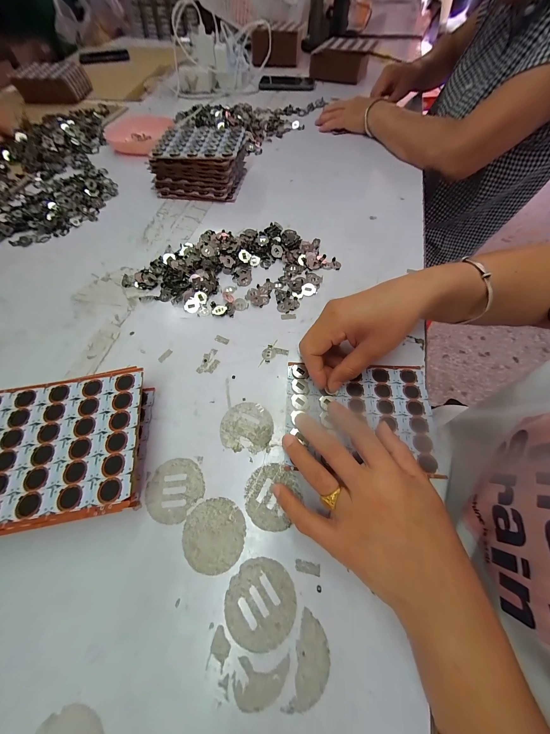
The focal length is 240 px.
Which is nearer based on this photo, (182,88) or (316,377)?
(316,377)

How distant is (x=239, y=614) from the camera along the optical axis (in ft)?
0.612

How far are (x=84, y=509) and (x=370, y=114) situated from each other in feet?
2.673

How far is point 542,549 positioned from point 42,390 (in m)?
0.405

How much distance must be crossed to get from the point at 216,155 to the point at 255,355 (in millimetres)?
363

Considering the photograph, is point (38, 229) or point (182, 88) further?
point (182, 88)

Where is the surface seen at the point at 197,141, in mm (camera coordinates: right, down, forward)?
(-137, -398, 429)

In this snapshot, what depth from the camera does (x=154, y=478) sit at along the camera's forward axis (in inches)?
9.22

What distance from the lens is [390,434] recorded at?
9.12 inches

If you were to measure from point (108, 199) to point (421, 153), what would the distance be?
613 mm

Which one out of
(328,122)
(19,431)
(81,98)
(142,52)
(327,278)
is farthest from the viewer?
(142,52)

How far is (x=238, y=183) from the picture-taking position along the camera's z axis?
47.2cm

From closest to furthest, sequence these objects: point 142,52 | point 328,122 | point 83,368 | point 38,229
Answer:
point 83,368 → point 38,229 → point 328,122 → point 142,52

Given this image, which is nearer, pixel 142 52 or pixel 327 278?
pixel 327 278

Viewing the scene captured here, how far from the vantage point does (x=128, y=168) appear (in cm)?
51.8

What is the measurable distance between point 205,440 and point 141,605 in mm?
131

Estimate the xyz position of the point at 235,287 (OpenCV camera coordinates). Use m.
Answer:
(-0.057, -0.114, 0.348)

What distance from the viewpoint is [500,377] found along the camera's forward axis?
112.9 cm

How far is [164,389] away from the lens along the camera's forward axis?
10.89 inches

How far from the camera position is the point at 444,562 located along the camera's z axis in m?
0.163

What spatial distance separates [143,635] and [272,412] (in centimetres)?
19.8

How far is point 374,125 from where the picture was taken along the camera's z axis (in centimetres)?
52.2

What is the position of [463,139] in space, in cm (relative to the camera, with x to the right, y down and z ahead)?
(33.3, -40.1, 42.9)
